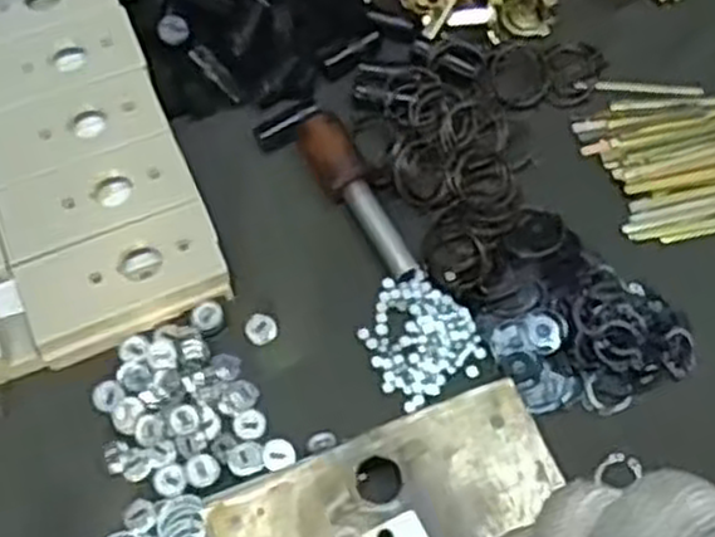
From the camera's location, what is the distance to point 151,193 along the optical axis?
0.475m

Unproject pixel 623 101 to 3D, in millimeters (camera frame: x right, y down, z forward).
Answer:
(144, -90, 520)

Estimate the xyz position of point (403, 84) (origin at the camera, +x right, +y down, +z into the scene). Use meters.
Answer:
(0.025, -0.096, 0.507)

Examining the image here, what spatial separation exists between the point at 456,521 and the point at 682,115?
251mm

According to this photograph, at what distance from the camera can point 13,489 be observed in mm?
437

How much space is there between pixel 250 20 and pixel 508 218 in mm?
173

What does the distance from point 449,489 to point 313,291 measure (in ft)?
0.401

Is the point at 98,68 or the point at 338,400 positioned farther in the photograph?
the point at 98,68

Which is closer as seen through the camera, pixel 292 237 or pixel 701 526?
pixel 701 526

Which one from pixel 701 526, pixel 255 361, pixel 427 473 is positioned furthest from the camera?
pixel 255 361

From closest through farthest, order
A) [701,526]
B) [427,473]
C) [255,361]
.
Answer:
[701,526] < [427,473] < [255,361]

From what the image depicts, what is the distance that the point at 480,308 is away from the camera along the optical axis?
1.528 feet

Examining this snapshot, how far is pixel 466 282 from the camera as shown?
470 mm

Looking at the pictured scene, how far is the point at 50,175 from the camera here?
0.479 m

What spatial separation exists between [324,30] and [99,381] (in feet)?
0.736

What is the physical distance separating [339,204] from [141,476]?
0.535 feet

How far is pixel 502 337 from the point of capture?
45.8 centimetres

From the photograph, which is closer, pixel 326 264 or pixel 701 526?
pixel 701 526

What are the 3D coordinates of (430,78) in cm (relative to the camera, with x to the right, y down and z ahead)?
(3.8, -9.9, 50.5)

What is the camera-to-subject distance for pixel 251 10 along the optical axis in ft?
1.704

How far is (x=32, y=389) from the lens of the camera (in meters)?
0.454

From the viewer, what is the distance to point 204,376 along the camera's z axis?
450mm

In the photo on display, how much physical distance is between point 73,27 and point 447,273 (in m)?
0.237
